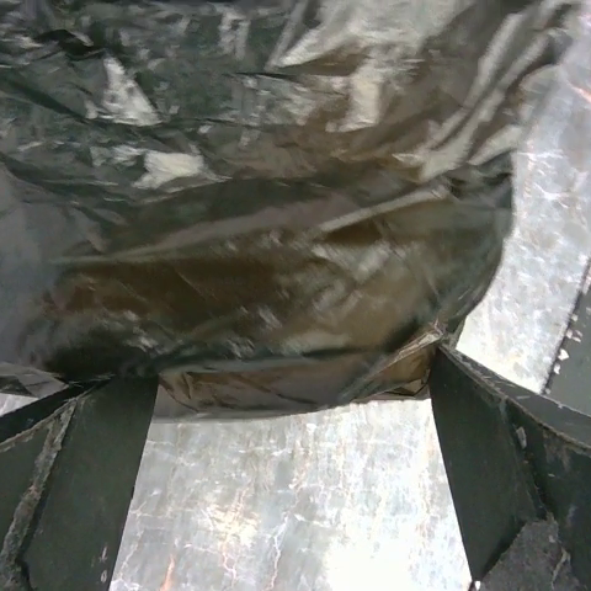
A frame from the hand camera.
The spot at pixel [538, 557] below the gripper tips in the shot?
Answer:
yes
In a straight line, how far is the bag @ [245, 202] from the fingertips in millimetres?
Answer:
~61 mm
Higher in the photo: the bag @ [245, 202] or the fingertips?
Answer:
the bag @ [245, 202]
